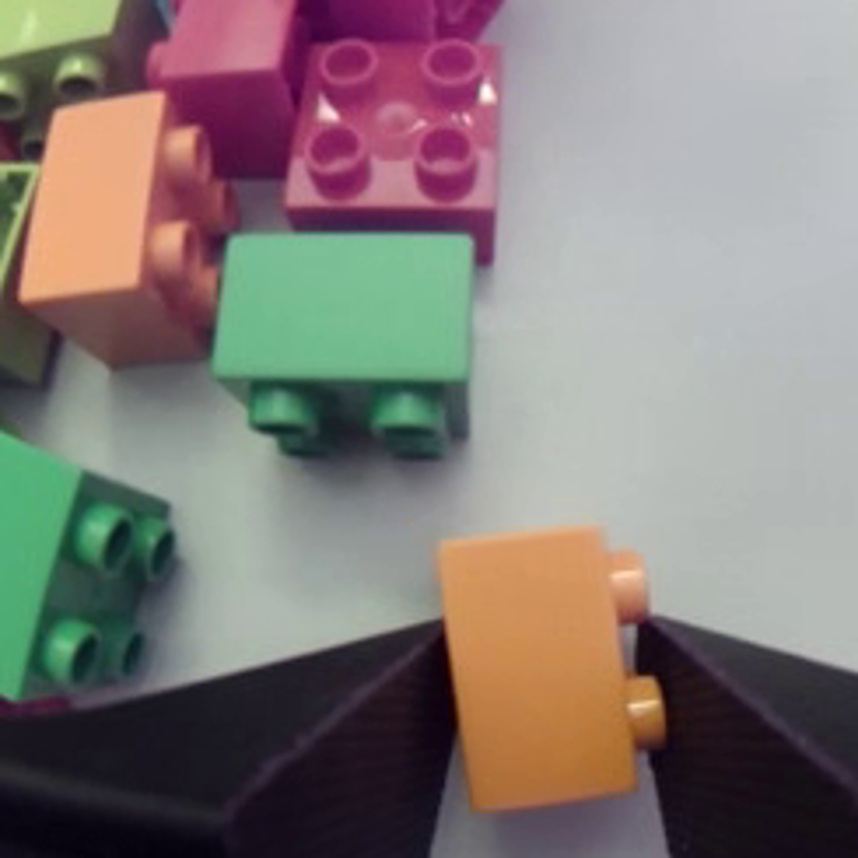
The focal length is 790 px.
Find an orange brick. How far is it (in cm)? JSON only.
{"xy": [537, 667], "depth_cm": 8.9}
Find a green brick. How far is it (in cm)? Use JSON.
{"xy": [348, 341], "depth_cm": 9.2}
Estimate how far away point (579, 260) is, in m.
0.130
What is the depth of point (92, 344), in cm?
10.8
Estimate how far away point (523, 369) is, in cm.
12.5
